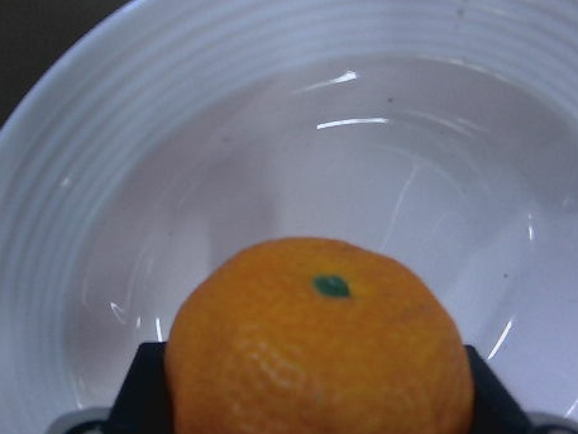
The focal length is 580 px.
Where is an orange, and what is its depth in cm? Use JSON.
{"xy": [316, 362], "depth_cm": 11.1}
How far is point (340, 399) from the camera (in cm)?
10.6
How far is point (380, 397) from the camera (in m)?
0.107
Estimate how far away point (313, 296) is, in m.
0.126
